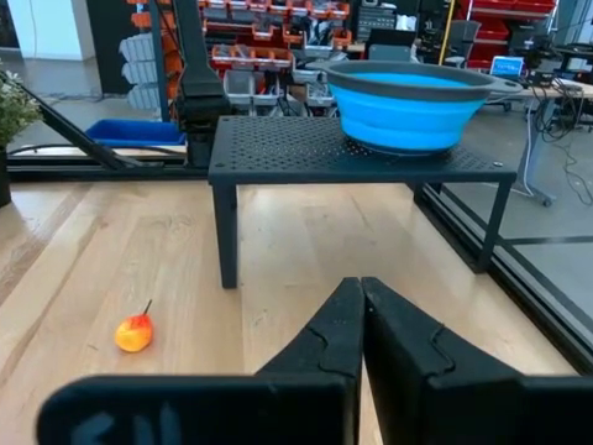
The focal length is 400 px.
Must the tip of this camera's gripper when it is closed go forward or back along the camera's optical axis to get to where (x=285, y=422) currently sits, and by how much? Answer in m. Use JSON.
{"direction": "back", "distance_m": 0.073}

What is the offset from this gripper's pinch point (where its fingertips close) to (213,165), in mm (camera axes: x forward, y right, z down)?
(285, -98, -75)

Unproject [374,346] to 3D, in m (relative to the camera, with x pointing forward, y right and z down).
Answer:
(0.084, 0.017, 0.026)

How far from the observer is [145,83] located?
2652 mm

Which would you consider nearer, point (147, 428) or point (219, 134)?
point (147, 428)

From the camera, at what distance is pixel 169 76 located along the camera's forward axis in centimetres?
263.6

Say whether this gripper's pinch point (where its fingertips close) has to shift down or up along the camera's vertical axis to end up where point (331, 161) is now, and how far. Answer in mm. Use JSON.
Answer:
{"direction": "up", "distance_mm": 83}

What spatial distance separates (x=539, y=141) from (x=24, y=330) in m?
3.132

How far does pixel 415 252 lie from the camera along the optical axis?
51.9 centimetres

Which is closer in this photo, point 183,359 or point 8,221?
point 183,359

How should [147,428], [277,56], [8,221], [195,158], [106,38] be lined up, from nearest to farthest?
[147,428], [8,221], [195,158], [277,56], [106,38]

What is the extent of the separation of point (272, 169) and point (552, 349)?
12.78 inches

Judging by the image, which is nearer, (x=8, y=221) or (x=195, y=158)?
(x=8, y=221)

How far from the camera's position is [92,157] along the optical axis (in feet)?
2.199

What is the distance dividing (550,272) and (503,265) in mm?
1916

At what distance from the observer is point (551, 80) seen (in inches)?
95.80

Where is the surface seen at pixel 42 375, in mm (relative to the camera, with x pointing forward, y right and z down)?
(334, -207, 125)

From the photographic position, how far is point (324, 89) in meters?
2.249

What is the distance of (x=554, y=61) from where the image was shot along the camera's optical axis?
2867mm

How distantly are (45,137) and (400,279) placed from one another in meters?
0.751

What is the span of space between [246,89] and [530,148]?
80.12 inches

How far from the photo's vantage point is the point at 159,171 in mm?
686

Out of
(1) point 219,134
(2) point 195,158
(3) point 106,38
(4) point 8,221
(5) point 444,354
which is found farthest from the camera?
(3) point 106,38

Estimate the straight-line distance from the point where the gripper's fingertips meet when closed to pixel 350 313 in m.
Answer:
0.029

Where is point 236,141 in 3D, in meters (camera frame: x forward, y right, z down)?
(0.459, -0.067, -0.092)

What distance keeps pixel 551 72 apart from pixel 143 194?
2944 millimetres

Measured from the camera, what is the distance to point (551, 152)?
3.822 metres
